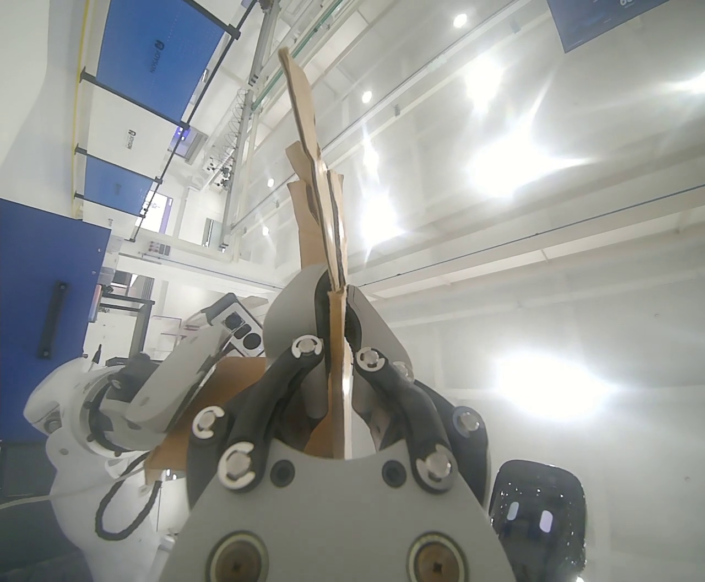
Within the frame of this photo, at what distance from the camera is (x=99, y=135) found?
10.264 ft

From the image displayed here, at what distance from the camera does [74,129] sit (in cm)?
284.6

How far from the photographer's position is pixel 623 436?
2192mm

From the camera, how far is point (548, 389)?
10.015 ft

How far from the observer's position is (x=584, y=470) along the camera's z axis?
237.8cm

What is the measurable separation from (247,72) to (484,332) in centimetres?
657.2

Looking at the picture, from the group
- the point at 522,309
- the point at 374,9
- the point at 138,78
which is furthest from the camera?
the point at 374,9

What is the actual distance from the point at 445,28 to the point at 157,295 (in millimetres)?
7546

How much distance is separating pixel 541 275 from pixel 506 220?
0.873 metres

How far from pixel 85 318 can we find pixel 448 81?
16.153 feet

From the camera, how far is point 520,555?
35.9 cm

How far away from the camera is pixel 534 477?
462mm

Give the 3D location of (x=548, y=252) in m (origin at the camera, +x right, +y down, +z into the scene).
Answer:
(2.680, -0.495, 3.315)

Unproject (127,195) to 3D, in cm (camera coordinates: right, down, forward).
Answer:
(-346.8, -153.2, 408.1)

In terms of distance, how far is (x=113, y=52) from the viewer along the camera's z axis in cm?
229.1

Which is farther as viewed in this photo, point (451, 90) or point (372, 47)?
point (372, 47)

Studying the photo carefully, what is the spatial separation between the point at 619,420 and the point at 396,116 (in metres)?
4.931

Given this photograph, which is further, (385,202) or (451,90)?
(385,202)

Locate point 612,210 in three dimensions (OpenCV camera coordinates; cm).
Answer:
(302.6, -89.4, 273.4)

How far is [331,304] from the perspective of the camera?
0.105 m

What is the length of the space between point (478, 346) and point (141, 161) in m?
5.648

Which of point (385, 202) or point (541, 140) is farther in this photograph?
point (385, 202)

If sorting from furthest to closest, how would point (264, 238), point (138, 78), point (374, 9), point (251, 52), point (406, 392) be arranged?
point (264, 238) → point (251, 52) → point (374, 9) → point (138, 78) → point (406, 392)
